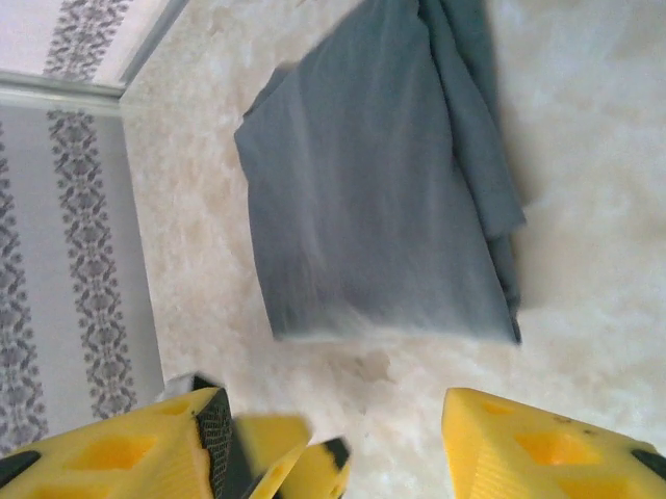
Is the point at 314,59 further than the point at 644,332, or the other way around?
the point at 314,59

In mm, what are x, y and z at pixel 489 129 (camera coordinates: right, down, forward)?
(84, -67, 220)

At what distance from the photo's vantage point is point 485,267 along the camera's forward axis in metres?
0.216

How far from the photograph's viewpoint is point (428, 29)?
0.227 m

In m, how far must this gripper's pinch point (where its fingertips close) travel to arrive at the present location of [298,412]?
0.351

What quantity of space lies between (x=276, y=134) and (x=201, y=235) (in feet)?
0.760

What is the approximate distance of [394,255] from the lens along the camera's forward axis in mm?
256

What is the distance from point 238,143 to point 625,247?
0.329 m

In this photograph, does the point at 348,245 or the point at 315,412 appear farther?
the point at 315,412

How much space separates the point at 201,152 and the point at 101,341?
41.1 cm

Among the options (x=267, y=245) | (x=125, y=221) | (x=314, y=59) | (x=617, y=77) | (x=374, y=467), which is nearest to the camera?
(x=617, y=77)

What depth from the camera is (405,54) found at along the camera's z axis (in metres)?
0.231

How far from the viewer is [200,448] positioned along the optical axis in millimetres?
77

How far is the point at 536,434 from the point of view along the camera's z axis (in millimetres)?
69

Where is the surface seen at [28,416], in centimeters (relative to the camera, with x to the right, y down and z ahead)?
(-46.9, 25.0, 62.3)

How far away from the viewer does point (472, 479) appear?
0.245ft

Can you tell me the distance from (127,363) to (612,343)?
73.8cm

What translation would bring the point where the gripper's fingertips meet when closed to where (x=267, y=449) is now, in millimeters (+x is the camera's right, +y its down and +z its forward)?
(-35, 67, 119)

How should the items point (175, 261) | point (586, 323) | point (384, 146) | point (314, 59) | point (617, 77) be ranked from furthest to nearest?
point (175, 261)
point (314, 59)
point (384, 146)
point (586, 323)
point (617, 77)

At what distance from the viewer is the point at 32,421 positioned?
0.626 metres

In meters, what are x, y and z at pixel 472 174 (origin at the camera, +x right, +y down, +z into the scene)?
(0.075, -0.043, 0.220)

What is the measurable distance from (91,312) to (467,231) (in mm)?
689

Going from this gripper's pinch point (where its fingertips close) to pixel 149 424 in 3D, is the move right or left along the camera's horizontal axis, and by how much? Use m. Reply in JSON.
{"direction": "left", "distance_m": 0.034}

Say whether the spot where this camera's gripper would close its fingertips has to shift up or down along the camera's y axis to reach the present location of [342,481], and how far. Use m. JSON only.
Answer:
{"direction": "down", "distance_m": 0.120}

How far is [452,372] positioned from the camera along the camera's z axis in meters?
0.276

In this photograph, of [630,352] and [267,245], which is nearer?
[630,352]

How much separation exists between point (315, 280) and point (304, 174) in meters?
0.085
